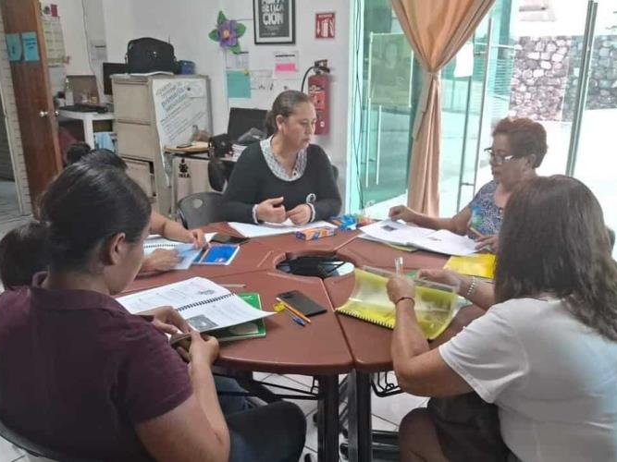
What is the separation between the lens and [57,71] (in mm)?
5203

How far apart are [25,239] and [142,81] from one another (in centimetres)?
327

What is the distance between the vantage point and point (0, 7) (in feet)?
15.2

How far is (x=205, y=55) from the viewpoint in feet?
14.2

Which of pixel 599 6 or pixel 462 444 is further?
pixel 599 6

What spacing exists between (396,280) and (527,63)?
245 centimetres

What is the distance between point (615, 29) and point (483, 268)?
1953 millimetres

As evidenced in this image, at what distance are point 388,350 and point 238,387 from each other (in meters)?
0.61

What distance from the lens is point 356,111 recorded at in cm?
366

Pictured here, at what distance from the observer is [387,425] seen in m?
2.17

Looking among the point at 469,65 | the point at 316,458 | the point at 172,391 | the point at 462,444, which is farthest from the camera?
the point at 469,65

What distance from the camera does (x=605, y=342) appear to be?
38.1 inches

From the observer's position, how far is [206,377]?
42.8 inches

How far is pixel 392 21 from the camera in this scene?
138 inches

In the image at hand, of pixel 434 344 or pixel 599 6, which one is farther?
pixel 599 6

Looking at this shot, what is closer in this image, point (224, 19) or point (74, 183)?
point (74, 183)

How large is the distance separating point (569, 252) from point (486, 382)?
306 millimetres

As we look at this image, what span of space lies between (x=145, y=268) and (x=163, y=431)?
2.88ft

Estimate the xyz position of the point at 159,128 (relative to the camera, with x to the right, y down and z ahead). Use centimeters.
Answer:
(-120, -82, 419)

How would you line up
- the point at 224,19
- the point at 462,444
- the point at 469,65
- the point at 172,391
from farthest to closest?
the point at 224,19, the point at 469,65, the point at 462,444, the point at 172,391

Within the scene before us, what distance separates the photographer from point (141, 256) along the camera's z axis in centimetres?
105

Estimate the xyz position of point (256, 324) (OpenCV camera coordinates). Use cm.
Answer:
(-13, 24, 133)

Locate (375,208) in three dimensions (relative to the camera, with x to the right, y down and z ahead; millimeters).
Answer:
(513, -174, 4002)
